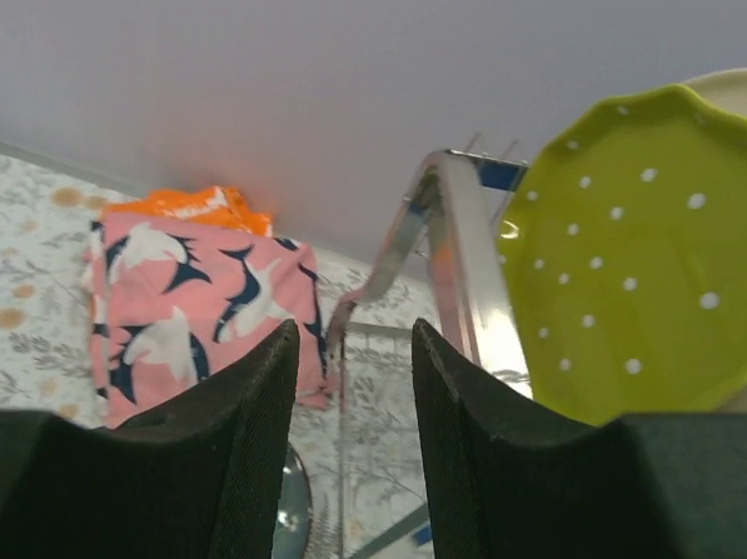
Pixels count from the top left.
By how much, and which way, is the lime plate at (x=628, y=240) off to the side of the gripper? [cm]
It's 14.4 cm to the right.
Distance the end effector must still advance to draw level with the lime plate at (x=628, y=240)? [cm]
9.5 cm along the approach axis.
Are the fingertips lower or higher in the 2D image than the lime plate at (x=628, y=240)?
In the 2D image, the fingertips appear lower than the lime plate at (x=628, y=240).
